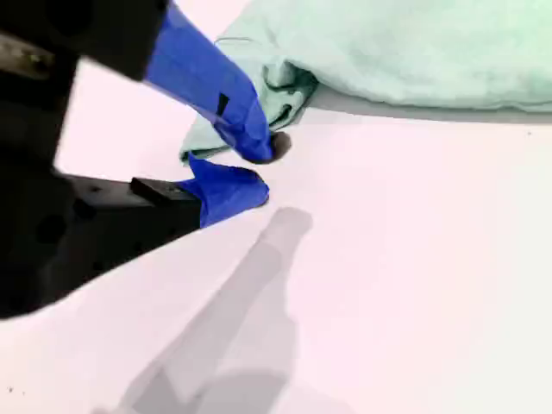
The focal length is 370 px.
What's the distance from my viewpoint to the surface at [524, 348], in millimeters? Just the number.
91
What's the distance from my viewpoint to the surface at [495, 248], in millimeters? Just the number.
107
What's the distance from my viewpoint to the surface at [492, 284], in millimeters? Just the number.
101
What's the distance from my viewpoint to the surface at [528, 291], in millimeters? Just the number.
96
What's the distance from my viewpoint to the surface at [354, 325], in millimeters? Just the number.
113
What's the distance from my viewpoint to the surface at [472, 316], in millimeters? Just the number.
99
